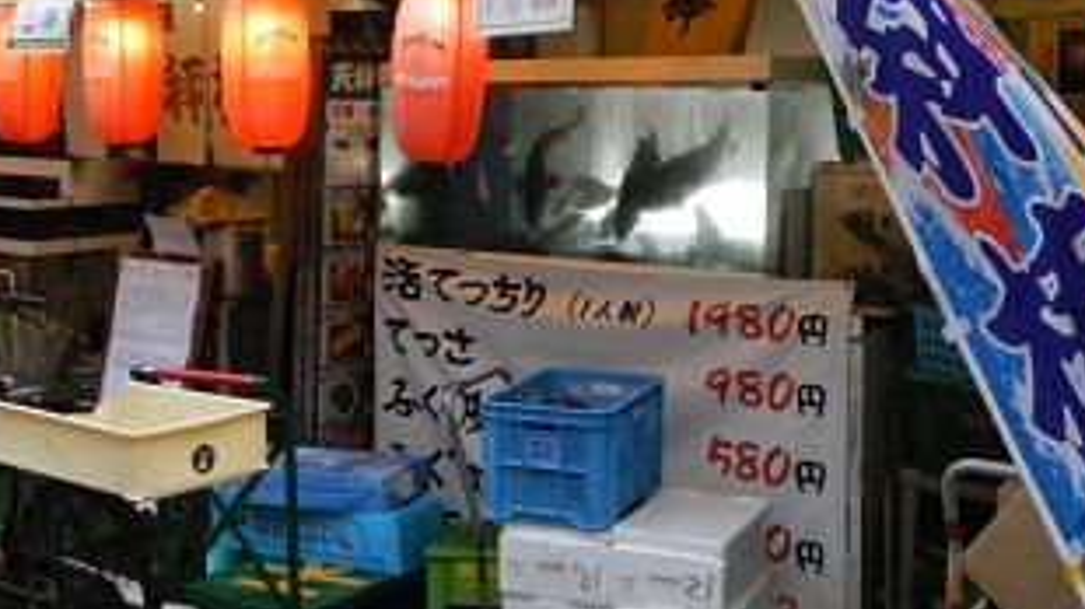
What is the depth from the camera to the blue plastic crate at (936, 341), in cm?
640.6
